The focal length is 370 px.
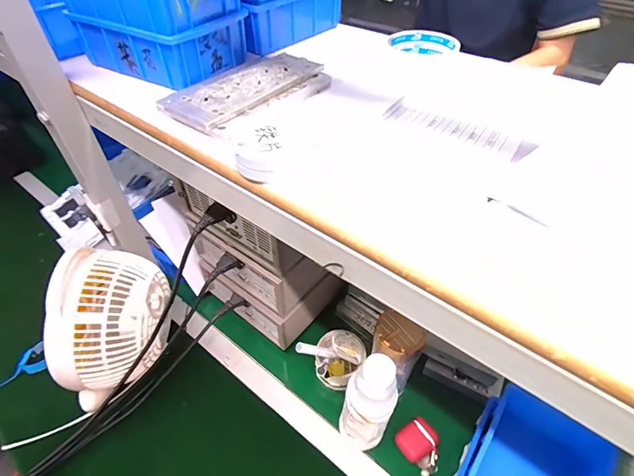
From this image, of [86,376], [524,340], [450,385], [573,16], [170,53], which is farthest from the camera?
[573,16]

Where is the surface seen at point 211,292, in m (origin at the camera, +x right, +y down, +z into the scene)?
(-0.213, 0.110, 0.745)

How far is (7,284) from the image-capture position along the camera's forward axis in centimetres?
96.0

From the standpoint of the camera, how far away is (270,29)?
51.7 centimetres

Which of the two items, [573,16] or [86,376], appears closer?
[86,376]

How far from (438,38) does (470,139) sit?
0.171m

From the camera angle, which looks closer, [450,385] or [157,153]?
[157,153]

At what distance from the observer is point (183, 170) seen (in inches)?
23.49

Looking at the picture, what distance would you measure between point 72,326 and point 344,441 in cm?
43.0

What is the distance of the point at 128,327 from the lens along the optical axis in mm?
527

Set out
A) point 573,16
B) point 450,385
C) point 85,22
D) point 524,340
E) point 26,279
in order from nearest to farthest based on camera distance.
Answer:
point 524,340, point 85,22, point 450,385, point 573,16, point 26,279

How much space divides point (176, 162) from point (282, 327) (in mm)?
315

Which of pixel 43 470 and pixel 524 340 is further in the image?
pixel 43 470

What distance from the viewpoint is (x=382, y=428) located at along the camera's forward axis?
0.544 metres

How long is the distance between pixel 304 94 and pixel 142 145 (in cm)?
25.5

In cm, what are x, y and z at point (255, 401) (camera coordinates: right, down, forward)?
(-10.7, 28.1, 63.5)

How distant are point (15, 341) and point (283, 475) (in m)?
0.915

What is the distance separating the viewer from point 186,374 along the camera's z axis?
61.9 cm

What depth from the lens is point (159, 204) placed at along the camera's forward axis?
748 mm

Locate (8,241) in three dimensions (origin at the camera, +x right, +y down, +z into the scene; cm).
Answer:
(-74.2, 0.7, 88.7)

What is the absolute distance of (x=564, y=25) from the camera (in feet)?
2.800

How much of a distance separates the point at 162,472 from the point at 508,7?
47.16 inches

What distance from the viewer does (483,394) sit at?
604mm
